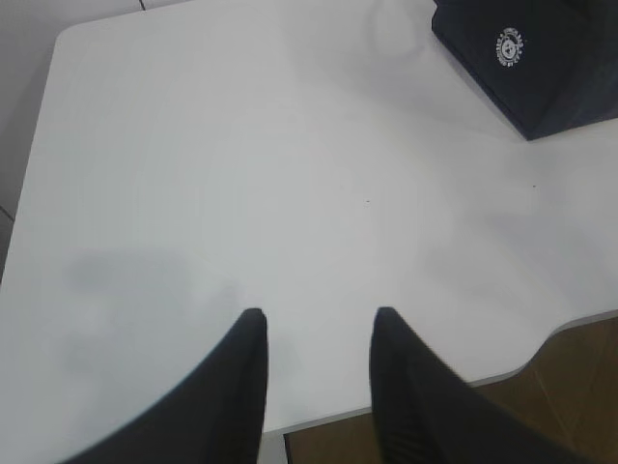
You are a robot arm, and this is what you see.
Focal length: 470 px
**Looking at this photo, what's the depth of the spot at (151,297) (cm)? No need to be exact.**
32cm

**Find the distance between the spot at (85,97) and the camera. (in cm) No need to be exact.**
46cm

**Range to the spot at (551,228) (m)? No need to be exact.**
0.32m

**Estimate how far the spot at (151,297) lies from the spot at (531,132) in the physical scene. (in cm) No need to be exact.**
30cm

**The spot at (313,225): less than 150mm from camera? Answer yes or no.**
no

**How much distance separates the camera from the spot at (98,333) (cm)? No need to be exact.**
31cm

